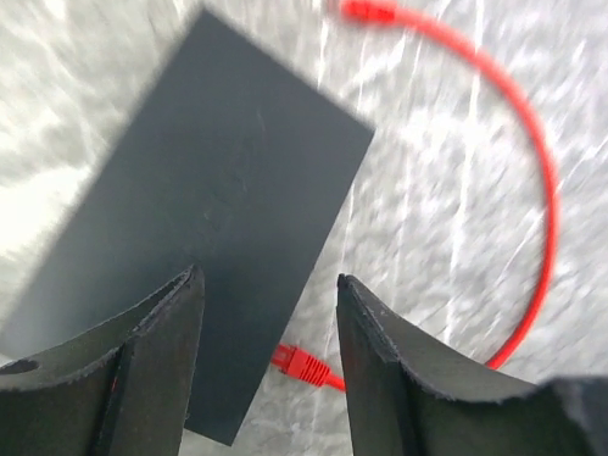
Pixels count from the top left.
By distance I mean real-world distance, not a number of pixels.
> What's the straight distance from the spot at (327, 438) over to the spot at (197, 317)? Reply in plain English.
A straight line from the spot at (327, 438) to the spot at (197, 317) would be 5.2 in long.
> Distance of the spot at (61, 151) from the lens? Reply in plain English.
The distance between the camera and the spot at (61, 151) comes out to 7.7 in.
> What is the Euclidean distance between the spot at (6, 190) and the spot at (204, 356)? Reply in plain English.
Straight-line distance, the spot at (6, 190) to the spot at (204, 356): 4.1 in.
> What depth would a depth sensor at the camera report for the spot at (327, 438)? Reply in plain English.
The spot at (327, 438) has a depth from the camera of 9.4 in.
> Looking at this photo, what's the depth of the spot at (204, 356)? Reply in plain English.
The z-distance from the camera to the spot at (204, 356) is 7.6 in.
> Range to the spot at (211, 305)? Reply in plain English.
The distance between the lens and the spot at (211, 305) is 7.7 in.
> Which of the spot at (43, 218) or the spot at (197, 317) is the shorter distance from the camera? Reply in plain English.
Of the spot at (43, 218) and the spot at (197, 317), the camera is closer to the spot at (197, 317).
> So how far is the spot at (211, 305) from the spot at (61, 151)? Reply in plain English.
The 3D distance between the spot at (211, 305) and the spot at (61, 151) comes to 3.6 in.
